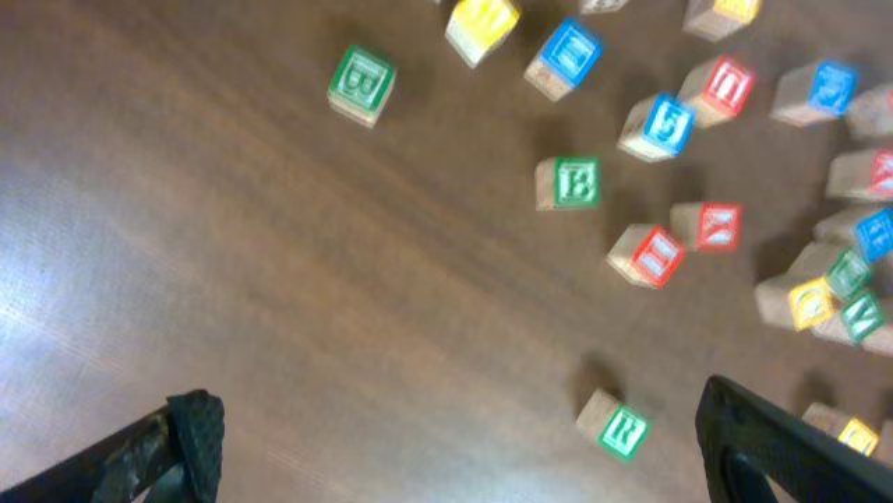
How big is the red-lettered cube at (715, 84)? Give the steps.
Actual size ~ 4.1 cm
Endpoints: (702, 65), (736, 115)
Size in pixels = sqrt((736 - 702)**2 + (115 - 65)**2) = 60 px
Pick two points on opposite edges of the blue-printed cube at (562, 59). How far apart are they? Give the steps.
Actual size ~ 3.2 cm
Endpoints: (544, 45), (585, 76)
Size in pixels = sqrt((585 - 544)**2 + (76 - 45)**2) = 51 px
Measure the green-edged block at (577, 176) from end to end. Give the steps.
Actual size ~ 3.1 cm
Endpoints: (577, 158), (577, 207)
Size in pixels = 207 - 158 = 49 px
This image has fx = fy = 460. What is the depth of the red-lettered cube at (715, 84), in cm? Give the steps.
Distance = focal length * actual size / size in pixels = 460 * 4.1 / 60 = 31.4 cm
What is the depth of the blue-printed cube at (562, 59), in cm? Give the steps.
Distance = focal length * actual size / size in pixels = 460 * 3.2 / 51 = 28.9 cm
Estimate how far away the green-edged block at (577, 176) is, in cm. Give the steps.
Distance = focal length * actual size / size in pixels = 460 * 3.1 / 49 = 29.1 cm
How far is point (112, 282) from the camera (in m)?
0.277
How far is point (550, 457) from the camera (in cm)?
32.8
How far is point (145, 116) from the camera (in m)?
0.275
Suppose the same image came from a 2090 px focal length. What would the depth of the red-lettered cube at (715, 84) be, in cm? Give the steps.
Distance = focal length * actual size / size in pixels = 2090 * 4.1 / 60 = 142.8 cm
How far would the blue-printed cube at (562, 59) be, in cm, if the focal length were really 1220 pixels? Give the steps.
Distance = focal length * actual size / size in pixels = 1220 * 3.2 / 51 = 76.5 cm
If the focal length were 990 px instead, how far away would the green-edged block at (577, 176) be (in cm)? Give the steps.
Distance = focal length * actual size / size in pixels = 990 * 3.1 / 49 = 62.6 cm
